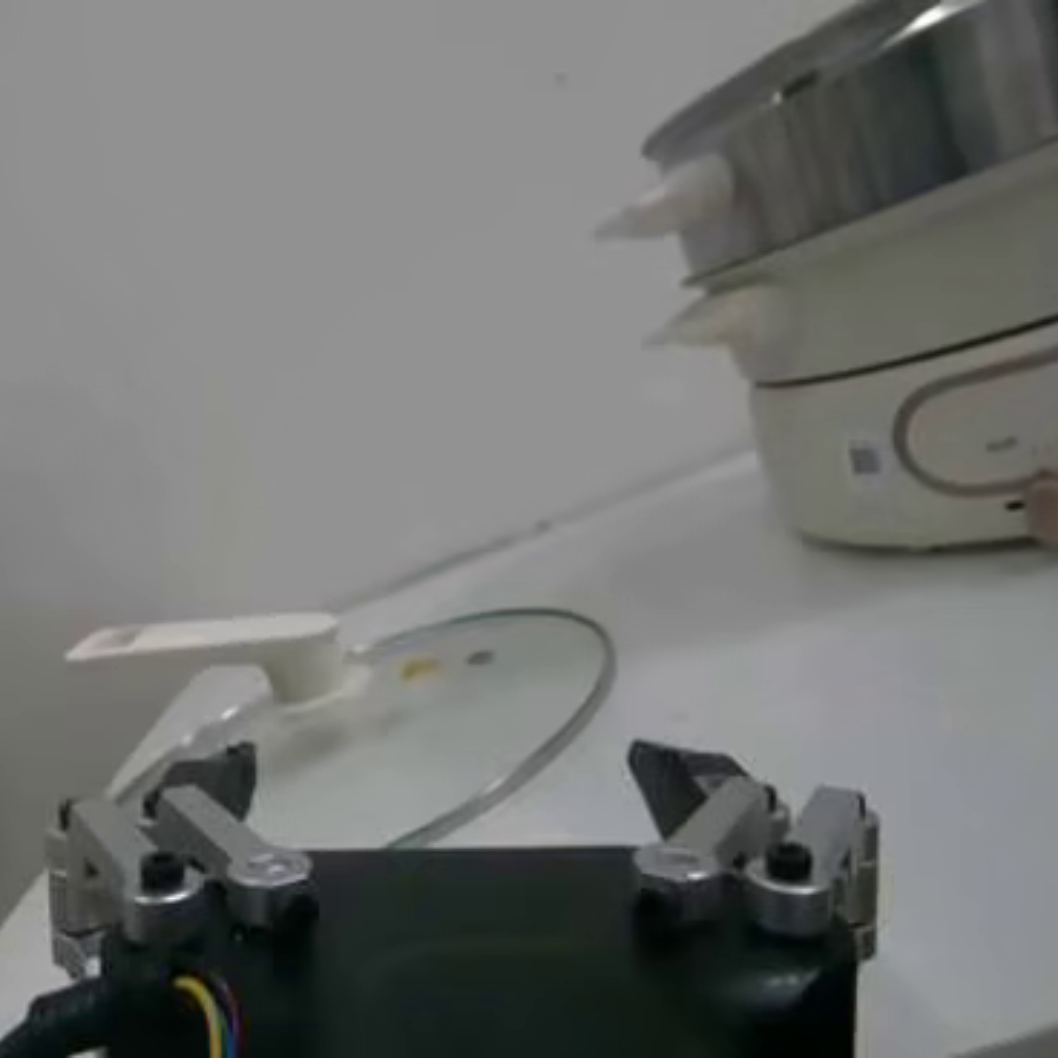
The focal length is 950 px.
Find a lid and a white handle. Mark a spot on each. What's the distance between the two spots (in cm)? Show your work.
Lid: at (398, 757), depth ≈ 42.2 cm
White handle: at (288, 645), depth ≈ 46.6 cm
Offset across the image ≈ 7.0 cm
Depth offset = 46.6 − 42.2 = 4.4 cm
Straight-line distance = √(offset across the image² + depth offset²) = √(7.0² + 4.4²) = 8.3 cm
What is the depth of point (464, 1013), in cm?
12.6
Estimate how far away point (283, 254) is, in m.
0.76
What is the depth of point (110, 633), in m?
0.51
